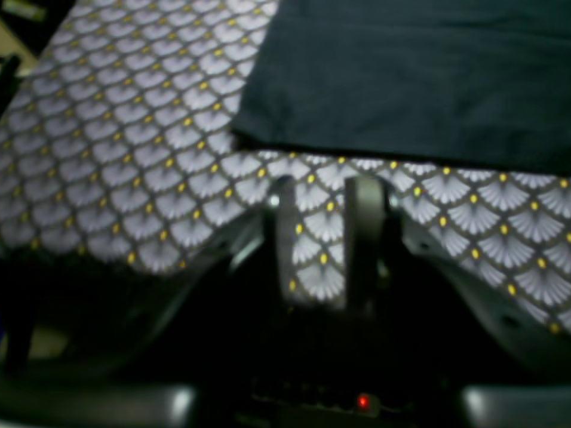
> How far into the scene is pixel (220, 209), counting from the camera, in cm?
24.9 centimeters.
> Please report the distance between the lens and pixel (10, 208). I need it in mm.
287 millimeters.
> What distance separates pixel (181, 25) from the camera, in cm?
34.4 centimeters.
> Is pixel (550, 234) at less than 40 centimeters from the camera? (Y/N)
Y.
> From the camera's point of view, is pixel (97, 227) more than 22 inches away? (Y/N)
N.
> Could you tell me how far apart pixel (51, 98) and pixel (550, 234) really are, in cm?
43.1 centimeters.
